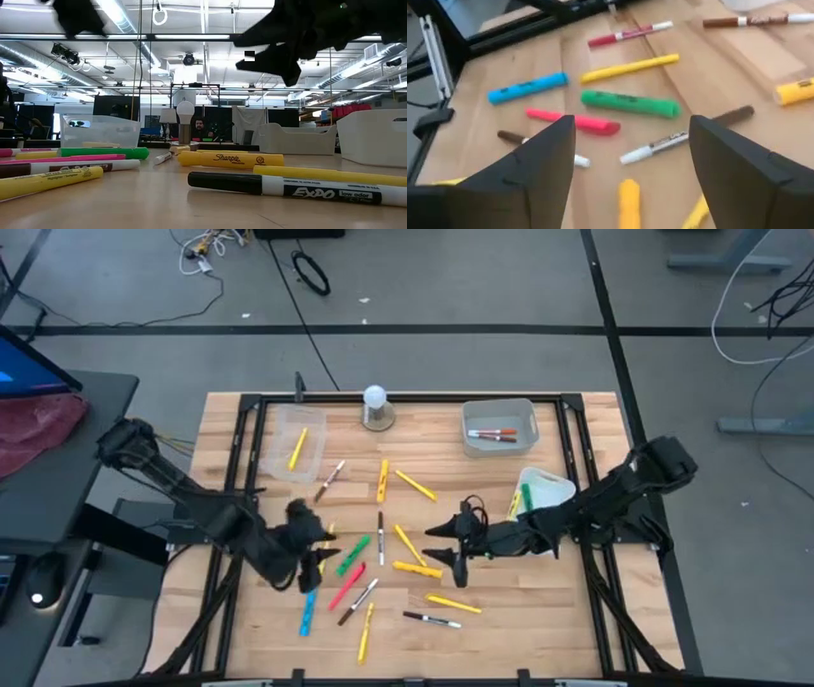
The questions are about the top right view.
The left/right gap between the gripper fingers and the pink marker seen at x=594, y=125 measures 2.5 cm left.
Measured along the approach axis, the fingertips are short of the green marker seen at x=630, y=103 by 19.3 cm.
